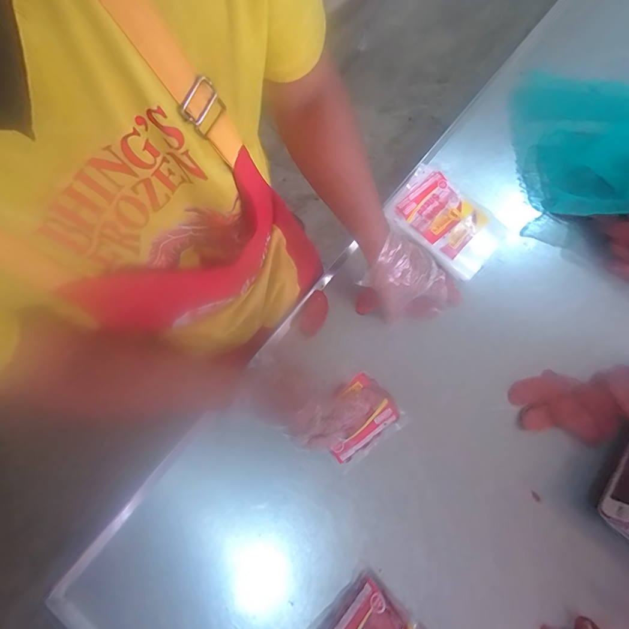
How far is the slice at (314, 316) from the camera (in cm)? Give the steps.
Opposite edges: (325, 294), (302, 333)
Real size: about 8.6 cm
Size in the image = sqrt((325 - 302)^2 + (333 - 294)^2) = 45 px
Focal length: about 340 px
Depth = focal length * real size / size in the image = 340 * 8.6 / 45 = 65.0 cm
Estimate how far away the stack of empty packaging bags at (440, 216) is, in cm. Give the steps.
Opposite edges: (404, 184), (490, 258)
Real size: about 23.2 cm
Size in the image = sqrt((490 - 404)^2 + (258 - 184)^2) = 113 px
Depth = focal length * real size / size in the image = 340 * 23.2 / 113 = 69.8 cm
